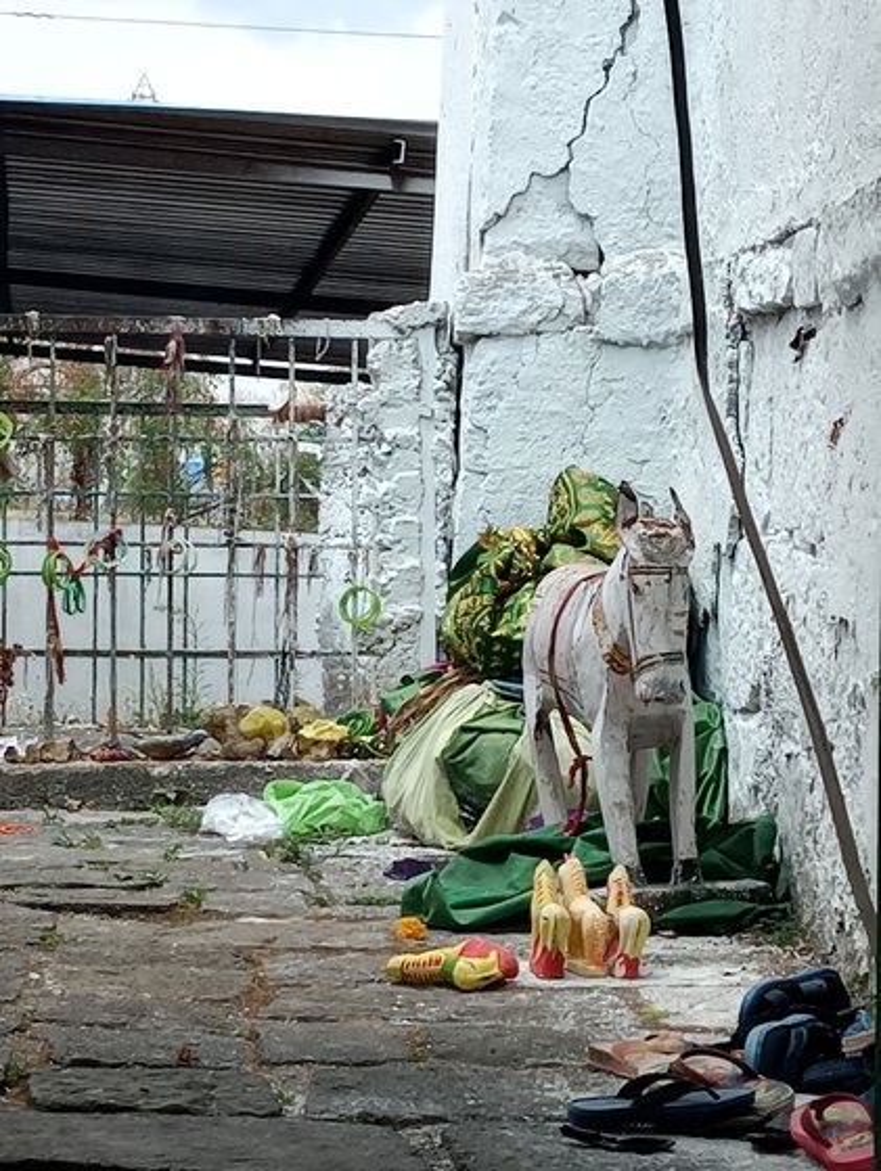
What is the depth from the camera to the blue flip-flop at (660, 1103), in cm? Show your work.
Opposite edges: (568, 1103), (753, 1107)
Actual size across the view ≈ 36.7 cm
Size in pixels = √((753 − 568)² + (1107 − 1103)²) = 185 px
Focal length ≈ 2190 px
Distance = focal length × actual size / size in pixels = 2190 × 36.7 / 185 = 434.4 cm
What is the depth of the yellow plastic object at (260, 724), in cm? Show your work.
Opposite edges: (237, 724), (288, 724)
Actual size across the view ≈ 22.8 cm
Size in pixels = 288 − 237 = 51 px
Distance = focal length × actual size / size in pixels = 2190 × 22.8 / 51 = 979.1 cm
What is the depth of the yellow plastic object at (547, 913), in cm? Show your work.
Opposite edges: (548, 861), (547, 980)
Actual size across the view ≈ 32.4 cm
Size in pixels = √((548 − 547)² + (980 − 861)²) = 119 px
Distance = focal length × actual size / size in pixels = 2190 × 32.4 / 119 = 596.3 cm
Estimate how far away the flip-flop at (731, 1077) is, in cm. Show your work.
Opposite edges: (681, 1053), (794, 1106)
Actual size across the view ≈ 26.3 cm
Size in pixels = √((794 − 681)² + (1106 − 1053)²) = 125 px
Distance = focal length × actual size / size in pixels = 2190 × 26.3 / 125 = 460.8 cm
